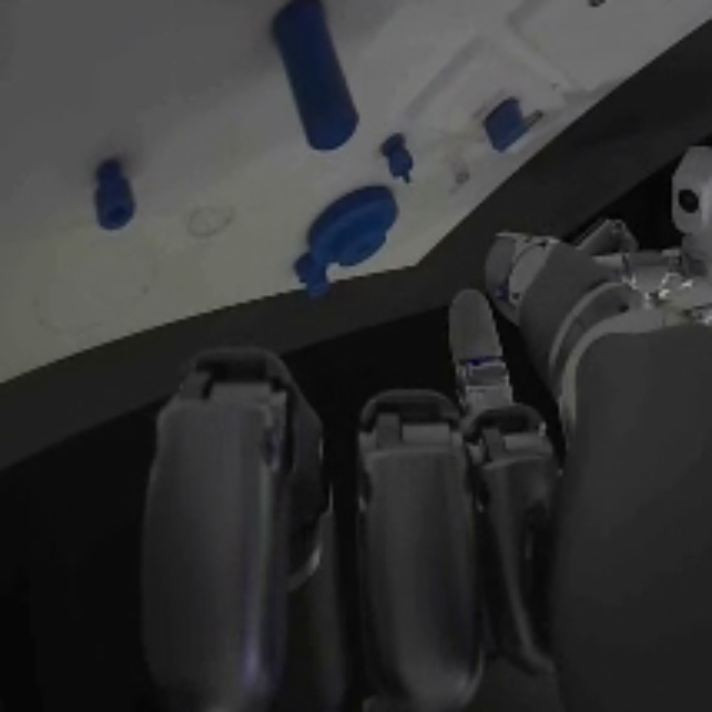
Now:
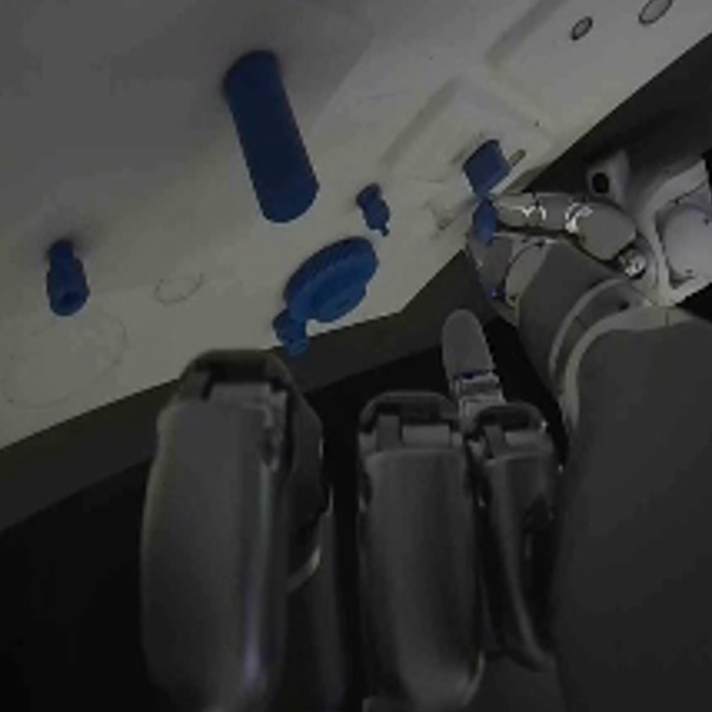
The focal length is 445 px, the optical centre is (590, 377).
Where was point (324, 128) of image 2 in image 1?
[361, 72]
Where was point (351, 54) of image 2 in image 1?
[388, 6]
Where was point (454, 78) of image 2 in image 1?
[479, 36]
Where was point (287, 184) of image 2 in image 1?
[330, 116]
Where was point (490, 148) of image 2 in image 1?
[510, 105]
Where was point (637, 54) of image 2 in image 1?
[653, 25]
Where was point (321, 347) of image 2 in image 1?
[339, 293]
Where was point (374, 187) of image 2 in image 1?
[398, 137]
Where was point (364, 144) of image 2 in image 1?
[393, 94]
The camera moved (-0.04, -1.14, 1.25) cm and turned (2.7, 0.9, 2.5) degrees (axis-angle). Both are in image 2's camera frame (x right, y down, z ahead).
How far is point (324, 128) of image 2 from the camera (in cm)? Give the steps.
Same point in image 1: (361, 72)
Lens distortion: too large to triangulate
Depth ≈ 14.7 cm
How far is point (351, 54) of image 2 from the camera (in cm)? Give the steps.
Same point in image 1: (388, 6)
Lens distortion: too large to triangulate
Depth ≈ 11.3 cm
